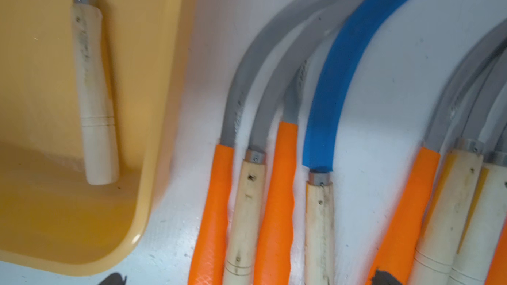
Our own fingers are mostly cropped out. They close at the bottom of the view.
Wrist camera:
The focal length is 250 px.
**What's the forward offset of the blue blade at <343, 69> from the fingertips along the tool axis (inches)? Return JSON.**
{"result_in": 4.6}

**pointing at the blue blade at <343, 69>: required horizontal and vertical move
In inches, please. Return JSON. Use signs: + is left and up.**
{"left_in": -3.2, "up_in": 2.0}

